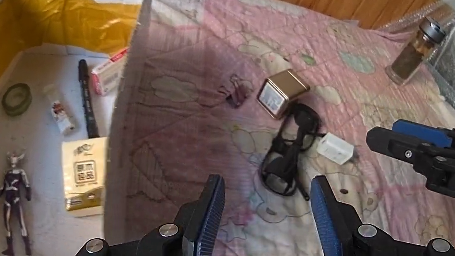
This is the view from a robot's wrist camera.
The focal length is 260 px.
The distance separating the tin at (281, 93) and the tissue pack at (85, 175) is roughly 24.6 centimetres.
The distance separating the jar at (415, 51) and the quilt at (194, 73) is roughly 50.0 centimetres.
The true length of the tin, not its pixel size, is 6.5 centimetres.
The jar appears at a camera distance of 52.2 centimetres.
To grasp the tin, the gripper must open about 4.4 centimetres.
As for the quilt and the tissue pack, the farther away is the quilt.
